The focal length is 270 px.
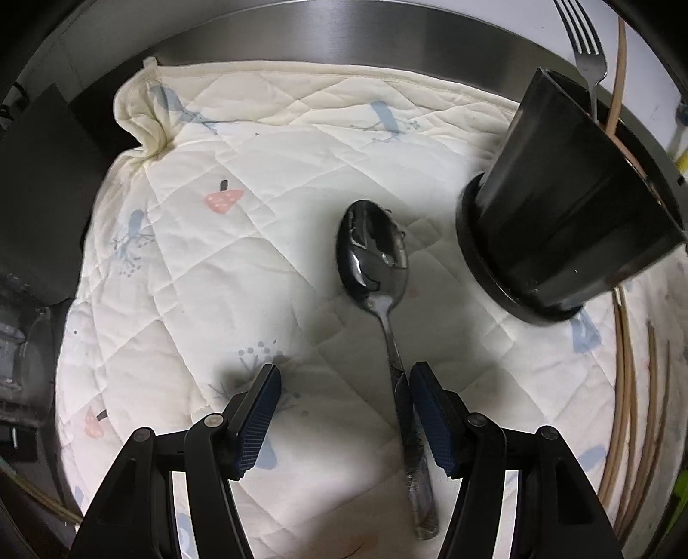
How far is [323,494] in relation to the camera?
105 millimetres

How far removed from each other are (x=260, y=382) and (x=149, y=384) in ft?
0.27

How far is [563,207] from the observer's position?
0.233ft

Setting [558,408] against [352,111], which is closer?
[558,408]

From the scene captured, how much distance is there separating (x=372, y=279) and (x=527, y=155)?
0.09 meters

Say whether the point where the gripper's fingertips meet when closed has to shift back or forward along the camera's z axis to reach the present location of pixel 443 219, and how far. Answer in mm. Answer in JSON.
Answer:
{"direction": "forward", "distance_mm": 23}

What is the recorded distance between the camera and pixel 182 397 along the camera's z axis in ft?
0.39

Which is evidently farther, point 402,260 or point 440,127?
point 440,127

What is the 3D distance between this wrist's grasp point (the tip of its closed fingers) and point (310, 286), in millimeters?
46

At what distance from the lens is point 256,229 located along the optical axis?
0.15m

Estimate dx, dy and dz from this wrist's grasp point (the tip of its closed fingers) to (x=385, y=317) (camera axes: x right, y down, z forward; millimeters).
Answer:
(21, -25, 3)

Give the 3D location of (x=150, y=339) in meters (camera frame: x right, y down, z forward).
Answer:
(-0.118, 0.025, 0.128)

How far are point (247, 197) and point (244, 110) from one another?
93 millimetres

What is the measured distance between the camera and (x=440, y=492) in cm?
10.3

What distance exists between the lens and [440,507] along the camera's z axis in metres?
0.10

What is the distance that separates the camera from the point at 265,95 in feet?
0.52

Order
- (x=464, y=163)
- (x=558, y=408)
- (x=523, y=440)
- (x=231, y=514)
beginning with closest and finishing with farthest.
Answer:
(x=231, y=514), (x=523, y=440), (x=558, y=408), (x=464, y=163)

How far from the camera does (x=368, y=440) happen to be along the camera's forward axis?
114mm

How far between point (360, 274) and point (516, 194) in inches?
3.30

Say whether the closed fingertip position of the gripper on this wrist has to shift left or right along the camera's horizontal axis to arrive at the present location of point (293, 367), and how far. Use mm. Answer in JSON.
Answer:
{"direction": "left", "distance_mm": 25}

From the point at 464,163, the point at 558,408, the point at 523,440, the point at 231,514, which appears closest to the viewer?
the point at 231,514

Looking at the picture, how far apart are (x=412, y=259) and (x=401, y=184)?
5.6 cm

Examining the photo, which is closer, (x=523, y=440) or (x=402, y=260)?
(x=523, y=440)

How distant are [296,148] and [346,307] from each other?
128 millimetres

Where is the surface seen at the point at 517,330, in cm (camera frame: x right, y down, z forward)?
(10.1, 1.8, 13.2)

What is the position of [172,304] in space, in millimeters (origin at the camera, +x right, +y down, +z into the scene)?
(-104, 3, 135)

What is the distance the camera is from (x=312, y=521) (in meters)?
0.10
